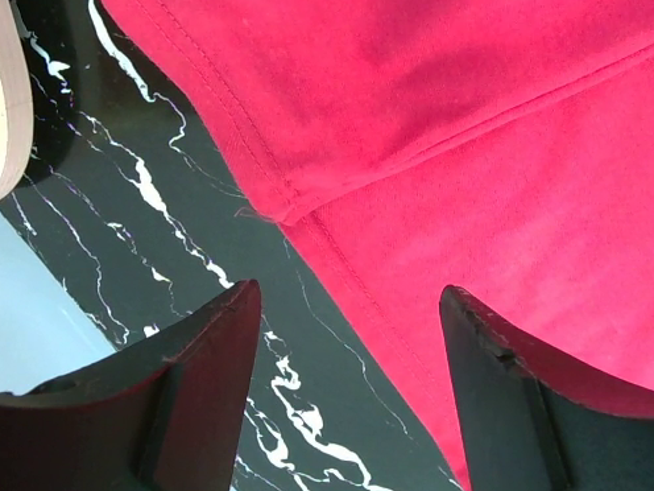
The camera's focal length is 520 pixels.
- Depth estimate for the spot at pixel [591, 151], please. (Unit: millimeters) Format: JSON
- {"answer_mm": 174}
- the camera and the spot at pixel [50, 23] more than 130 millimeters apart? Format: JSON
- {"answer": true}
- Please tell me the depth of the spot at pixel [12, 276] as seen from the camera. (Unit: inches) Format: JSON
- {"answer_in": 13.2}
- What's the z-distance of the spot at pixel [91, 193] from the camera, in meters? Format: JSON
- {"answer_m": 0.278}
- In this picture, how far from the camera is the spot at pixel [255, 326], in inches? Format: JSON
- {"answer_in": 5.8}
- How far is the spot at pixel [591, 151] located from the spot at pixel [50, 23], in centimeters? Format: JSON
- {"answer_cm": 23.7}
